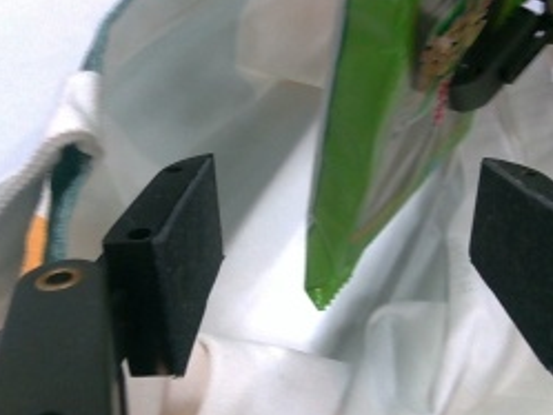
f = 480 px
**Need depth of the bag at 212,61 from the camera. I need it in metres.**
About 0.256 m.

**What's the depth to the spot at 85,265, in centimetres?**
The camera is 7.8 cm from the spot at 85,265.

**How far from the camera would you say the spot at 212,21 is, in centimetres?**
24.4 cm, roughly.

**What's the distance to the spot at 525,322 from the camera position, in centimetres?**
The camera is 9.0 cm from the spot at 525,322.

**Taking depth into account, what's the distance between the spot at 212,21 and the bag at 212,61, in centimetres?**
About 2.1 cm.

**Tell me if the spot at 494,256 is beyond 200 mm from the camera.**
No.

